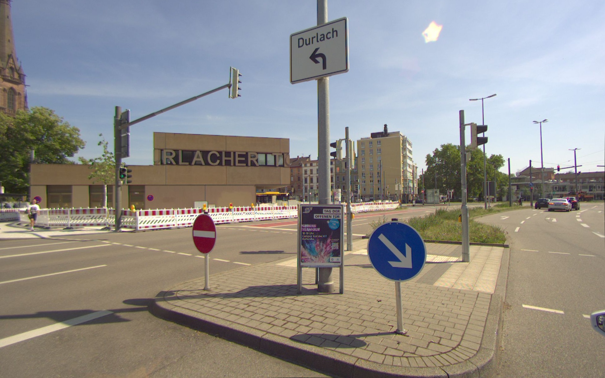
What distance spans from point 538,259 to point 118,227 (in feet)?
56.8

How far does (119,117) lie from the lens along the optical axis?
16250 millimetres

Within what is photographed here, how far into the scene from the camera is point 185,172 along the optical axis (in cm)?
2906

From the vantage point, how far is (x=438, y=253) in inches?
312

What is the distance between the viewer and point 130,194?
2778 centimetres

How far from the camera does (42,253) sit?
8.08 meters

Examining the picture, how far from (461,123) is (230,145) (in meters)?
25.7

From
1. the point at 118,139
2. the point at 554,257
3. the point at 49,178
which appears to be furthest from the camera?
the point at 49,178

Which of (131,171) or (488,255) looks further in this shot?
(131,171)

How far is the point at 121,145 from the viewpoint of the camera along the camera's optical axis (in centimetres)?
1650

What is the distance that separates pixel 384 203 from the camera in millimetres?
40323

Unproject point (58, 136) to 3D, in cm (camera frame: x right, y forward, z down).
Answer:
(-5223, 6578, -1110)

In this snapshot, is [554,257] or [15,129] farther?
[15,129]

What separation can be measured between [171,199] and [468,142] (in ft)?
88.2

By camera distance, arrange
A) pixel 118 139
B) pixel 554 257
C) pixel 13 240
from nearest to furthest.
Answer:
pixel 554 257
pixel 13 240
pixel 118 139

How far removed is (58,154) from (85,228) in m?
68.4

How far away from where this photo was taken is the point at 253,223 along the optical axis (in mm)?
17011

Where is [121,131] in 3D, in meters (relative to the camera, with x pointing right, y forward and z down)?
(-9.66, 16.35, -3.01)

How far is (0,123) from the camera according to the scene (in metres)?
61.8

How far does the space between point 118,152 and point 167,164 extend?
42.5 ft

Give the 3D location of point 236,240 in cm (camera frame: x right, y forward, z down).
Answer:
(-228, 1041, 159)

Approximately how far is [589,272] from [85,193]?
3180 centimetres

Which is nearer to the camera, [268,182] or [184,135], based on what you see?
[184,135]
